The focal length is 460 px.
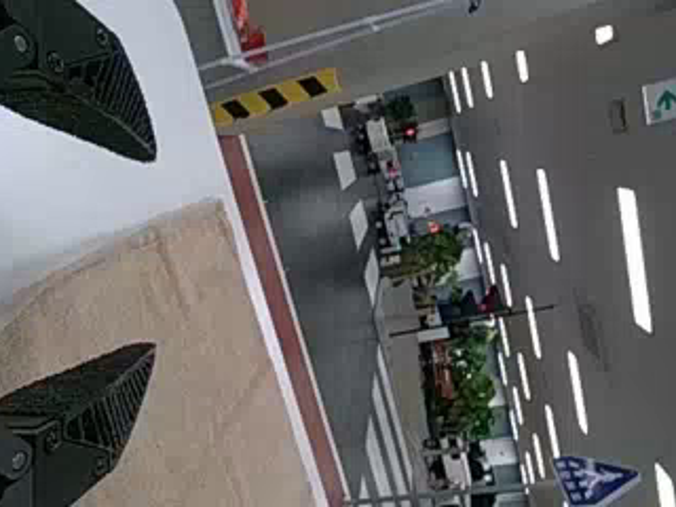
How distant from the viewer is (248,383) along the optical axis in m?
0.49

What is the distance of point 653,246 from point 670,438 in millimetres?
1807

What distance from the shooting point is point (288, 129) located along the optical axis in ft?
14.50

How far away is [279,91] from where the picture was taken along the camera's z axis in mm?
2054

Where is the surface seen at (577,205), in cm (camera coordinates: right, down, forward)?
(266.5, -53.0, 513.7)

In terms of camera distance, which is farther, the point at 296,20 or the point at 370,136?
the point at 370,136

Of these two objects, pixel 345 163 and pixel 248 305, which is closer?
pixel 248 305

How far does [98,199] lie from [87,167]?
0.03 meters

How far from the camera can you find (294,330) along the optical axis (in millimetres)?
3315

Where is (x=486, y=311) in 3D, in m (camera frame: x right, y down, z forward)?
(2.206, 0.862, 6.851)

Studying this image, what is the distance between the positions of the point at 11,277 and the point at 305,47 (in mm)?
1914

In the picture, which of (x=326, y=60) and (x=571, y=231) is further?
(x=571, y=231)

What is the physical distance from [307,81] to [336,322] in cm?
305.3

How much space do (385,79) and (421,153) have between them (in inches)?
360.38

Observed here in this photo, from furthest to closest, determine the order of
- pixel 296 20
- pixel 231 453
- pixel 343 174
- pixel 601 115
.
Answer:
pixel 343 174 > pixel 601 115 > pixel 296 20 > pixel 231 453

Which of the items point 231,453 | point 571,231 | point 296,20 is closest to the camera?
point 231,453

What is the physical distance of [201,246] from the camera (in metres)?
0.46

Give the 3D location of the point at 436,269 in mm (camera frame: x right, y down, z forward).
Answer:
(1988, 321, 9360)

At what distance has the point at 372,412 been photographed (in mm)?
5303

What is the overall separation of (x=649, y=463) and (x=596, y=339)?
136.3cm

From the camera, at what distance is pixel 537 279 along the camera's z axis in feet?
25.73

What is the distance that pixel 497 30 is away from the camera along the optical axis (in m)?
1.86

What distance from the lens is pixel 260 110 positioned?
6.963 feet
